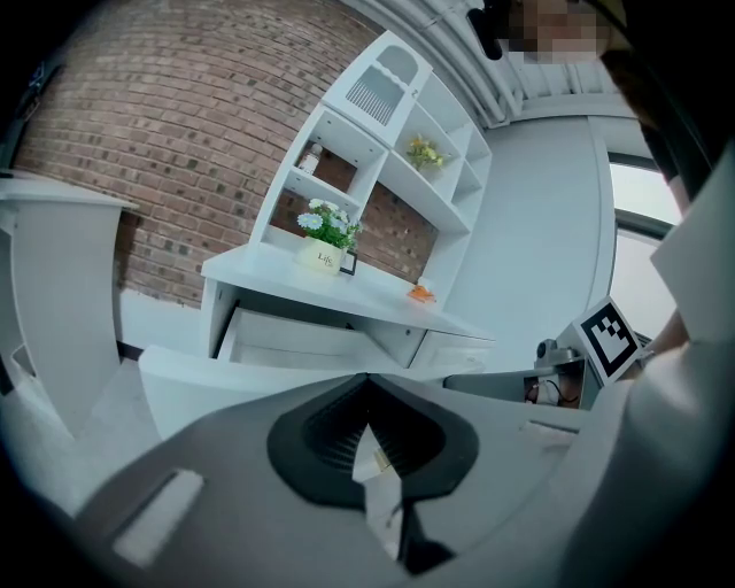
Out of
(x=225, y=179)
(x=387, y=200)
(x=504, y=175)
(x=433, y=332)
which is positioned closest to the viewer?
(x=433, y=332)

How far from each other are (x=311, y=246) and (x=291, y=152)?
0.304 meters

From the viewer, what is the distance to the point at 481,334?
597mm

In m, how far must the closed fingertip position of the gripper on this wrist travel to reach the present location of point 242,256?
0.267

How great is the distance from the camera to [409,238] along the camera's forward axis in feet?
3.692

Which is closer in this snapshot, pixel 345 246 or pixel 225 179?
pixel 345 246

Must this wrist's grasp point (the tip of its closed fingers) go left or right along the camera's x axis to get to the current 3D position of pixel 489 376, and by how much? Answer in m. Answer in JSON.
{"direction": "right", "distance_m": 0.102}

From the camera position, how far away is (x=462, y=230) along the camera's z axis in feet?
3.171

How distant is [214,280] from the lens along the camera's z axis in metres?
0.161

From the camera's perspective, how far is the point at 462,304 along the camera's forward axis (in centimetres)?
115.2

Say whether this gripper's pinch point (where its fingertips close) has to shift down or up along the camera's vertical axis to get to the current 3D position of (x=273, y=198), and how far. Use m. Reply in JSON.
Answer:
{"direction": "up", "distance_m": 0.316}

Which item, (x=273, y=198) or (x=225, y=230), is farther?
(x=225, y=230)

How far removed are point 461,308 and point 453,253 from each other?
1.356 feet

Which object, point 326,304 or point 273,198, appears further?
point 273,198

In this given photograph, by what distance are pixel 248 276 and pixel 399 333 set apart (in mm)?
351

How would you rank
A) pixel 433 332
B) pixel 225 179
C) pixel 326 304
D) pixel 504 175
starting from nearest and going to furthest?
pixel 326 304, pixel 433 332, pixel 225 179, pixel 504 175

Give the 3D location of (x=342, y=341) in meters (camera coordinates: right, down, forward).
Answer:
(-0.063, 0.133, 0.436)

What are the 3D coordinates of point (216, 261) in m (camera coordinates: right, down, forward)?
(-0.169, -0.033, 0.157)

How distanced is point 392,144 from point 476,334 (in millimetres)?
755

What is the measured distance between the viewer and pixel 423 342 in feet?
1.200

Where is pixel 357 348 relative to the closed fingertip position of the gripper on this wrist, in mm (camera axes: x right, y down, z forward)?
(-33, 104, 343)

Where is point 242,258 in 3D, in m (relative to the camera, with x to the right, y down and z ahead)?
(-0.188, -0.048, 0.229)

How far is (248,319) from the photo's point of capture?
0.321 m

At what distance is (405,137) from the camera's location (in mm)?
704

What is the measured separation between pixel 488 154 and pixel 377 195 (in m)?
0.883

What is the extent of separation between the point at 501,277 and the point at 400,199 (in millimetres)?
841

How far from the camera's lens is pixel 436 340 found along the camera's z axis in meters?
0.380
